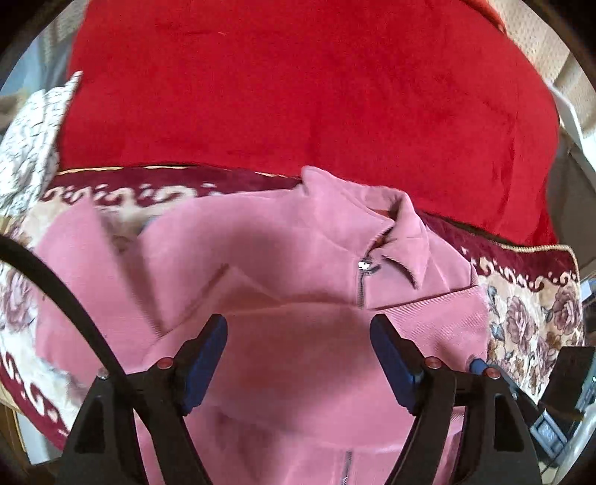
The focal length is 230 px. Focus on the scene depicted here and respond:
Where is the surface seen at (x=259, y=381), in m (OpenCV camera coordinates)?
(-0.026, 0.088, 0.144)

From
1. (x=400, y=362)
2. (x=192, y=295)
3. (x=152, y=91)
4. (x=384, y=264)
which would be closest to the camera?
(x=400, y=362)

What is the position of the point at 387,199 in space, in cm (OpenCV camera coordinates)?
(10.5, -6.6, 24.6)

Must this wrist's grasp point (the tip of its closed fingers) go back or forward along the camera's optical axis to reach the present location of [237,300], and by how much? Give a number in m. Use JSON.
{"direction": "forward", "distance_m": 0.042}

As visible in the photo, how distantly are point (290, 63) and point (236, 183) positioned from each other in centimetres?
19.5

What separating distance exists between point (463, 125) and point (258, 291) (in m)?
0.399

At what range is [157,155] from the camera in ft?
0.913

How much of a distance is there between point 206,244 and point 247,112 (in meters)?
0.205

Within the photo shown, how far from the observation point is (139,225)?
0.650 ft

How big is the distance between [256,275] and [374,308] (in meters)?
0.106

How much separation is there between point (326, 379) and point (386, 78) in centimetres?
38.0

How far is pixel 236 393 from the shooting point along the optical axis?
137 millimetres

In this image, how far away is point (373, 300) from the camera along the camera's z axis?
0.193m

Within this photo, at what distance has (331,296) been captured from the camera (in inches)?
7.52

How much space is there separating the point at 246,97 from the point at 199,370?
0.322 meters

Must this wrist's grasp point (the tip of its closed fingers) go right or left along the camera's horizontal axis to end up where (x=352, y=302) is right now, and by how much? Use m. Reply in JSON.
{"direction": "right", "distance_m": 0.048}

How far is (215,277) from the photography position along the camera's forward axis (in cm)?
18.1

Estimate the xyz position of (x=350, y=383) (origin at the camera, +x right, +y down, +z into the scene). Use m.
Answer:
(0.041, 0.097, 0.152)

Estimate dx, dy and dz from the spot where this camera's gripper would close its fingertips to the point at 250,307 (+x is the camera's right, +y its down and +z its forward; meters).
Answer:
(-0.035, 0.004, 0.041)

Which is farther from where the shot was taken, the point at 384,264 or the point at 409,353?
the point at 384,264

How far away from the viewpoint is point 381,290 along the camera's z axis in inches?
7.82

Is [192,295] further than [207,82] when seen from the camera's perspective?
No

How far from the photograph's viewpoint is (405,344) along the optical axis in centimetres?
8.5

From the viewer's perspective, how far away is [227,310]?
165 mm

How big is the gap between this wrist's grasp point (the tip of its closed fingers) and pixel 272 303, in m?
0.051

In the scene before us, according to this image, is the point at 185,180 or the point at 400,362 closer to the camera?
the point at 400,362

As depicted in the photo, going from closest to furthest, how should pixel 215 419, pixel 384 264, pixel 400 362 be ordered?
pixel 400 362
pixel 215 419
pixel 384 264
